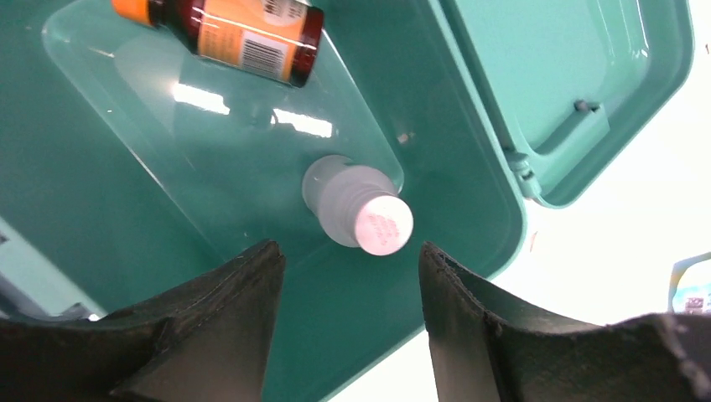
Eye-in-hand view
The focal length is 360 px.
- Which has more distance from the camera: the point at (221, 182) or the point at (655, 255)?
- the point at (655, 255)
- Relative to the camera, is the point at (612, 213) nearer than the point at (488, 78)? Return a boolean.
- false
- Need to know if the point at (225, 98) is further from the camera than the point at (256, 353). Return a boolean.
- true
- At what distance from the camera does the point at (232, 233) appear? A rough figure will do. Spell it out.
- ten inches
